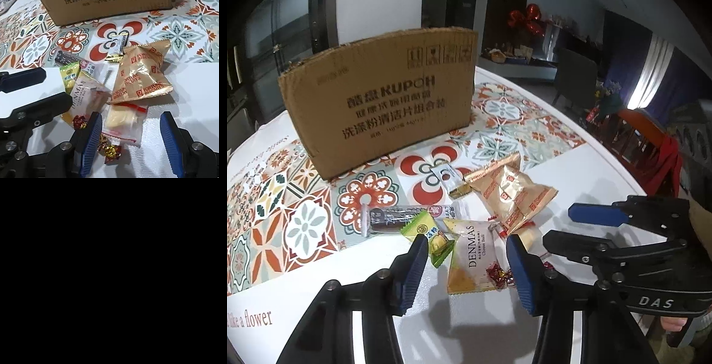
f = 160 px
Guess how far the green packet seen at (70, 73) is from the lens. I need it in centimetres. About 20.7 cm.
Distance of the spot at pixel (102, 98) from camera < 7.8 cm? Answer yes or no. No
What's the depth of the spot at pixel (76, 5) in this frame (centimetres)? 25.3 cm, roughly.
